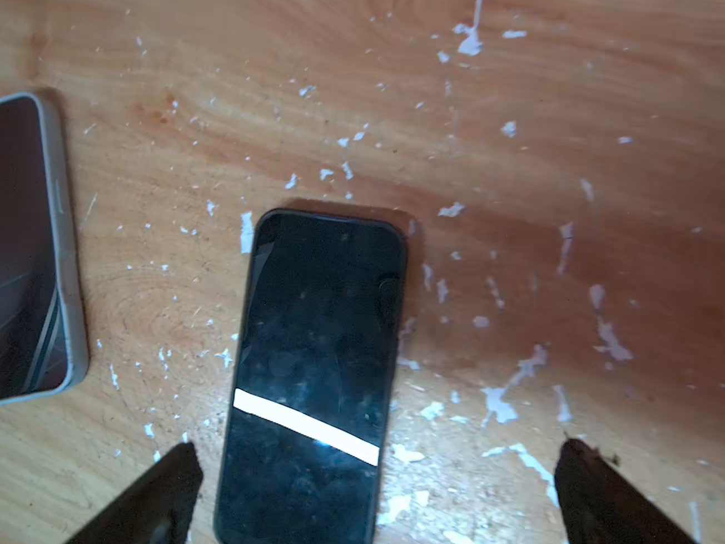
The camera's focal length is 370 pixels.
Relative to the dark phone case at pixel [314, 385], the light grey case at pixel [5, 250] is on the left in the image.
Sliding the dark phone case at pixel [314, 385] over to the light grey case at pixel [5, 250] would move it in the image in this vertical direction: up.
